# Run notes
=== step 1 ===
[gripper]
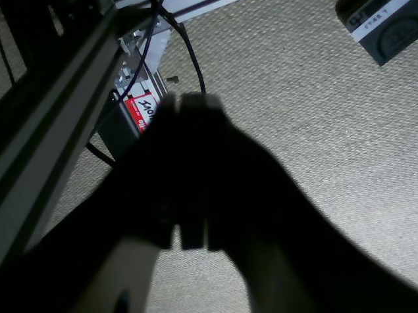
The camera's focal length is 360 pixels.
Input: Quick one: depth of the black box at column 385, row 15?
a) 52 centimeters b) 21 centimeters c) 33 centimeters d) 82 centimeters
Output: a)
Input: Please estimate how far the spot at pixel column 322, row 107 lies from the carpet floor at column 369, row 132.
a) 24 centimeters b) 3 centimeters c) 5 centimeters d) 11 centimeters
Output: d)
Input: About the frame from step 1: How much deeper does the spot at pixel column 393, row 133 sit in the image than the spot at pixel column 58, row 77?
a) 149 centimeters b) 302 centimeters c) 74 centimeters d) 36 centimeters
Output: d)
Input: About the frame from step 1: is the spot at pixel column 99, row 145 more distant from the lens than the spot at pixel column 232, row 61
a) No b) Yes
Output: b)
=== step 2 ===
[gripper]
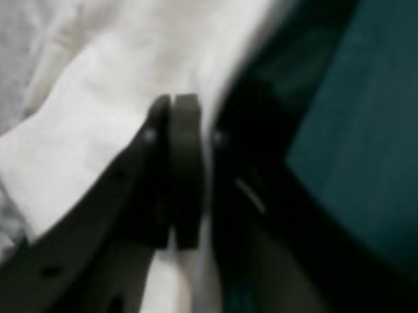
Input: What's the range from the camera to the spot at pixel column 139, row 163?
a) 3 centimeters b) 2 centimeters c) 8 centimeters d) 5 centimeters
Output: c)
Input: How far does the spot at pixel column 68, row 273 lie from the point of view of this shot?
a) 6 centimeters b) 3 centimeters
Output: a)
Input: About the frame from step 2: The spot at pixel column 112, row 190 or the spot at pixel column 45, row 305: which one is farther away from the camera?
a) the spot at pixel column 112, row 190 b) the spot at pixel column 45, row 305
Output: a)
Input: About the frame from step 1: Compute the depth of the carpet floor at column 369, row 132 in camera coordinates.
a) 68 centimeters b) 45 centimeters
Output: a)
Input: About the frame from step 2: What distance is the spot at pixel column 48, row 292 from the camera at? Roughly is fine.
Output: 5 centimeters
